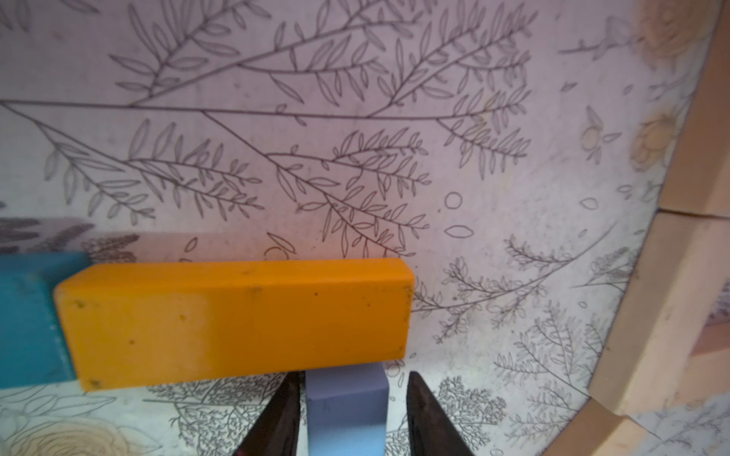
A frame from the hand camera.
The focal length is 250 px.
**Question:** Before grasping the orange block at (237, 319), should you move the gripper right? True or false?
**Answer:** false

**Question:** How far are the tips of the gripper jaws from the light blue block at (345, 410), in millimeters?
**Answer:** 19 millimeters

